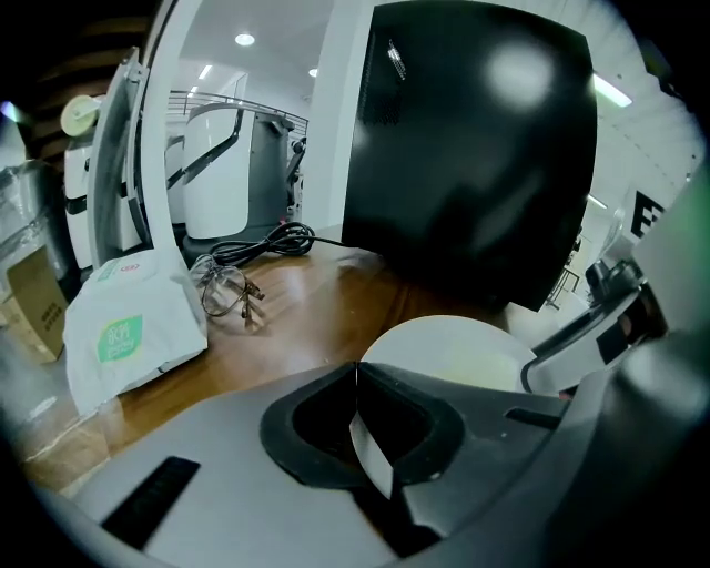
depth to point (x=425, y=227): 25.5 cm
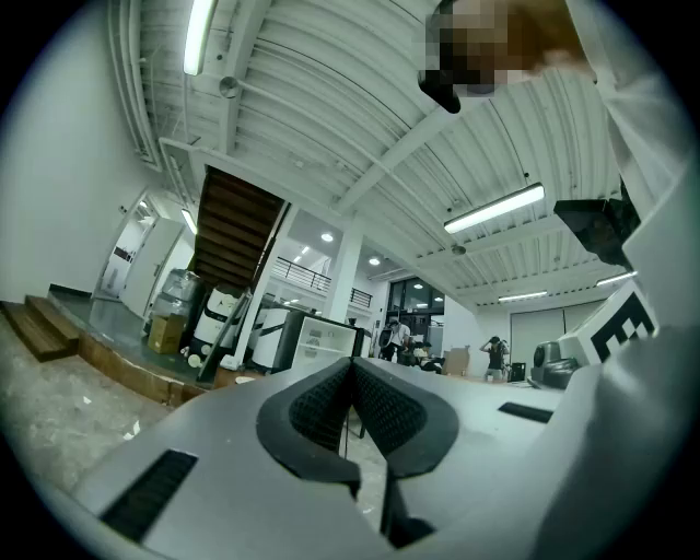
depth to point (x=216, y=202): 247.5 cm
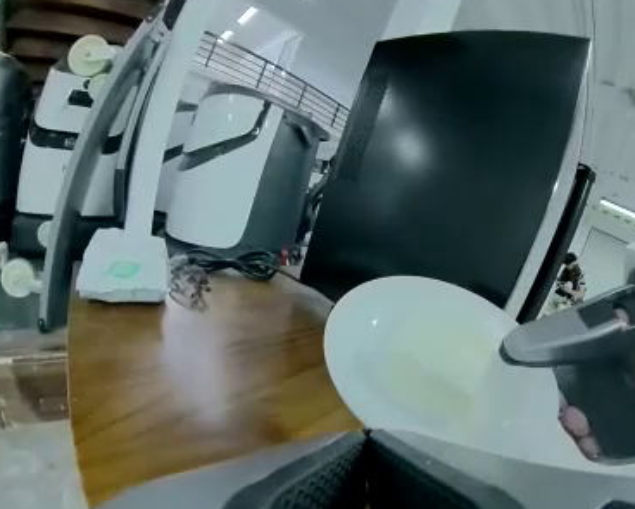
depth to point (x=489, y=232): 29.0 cm
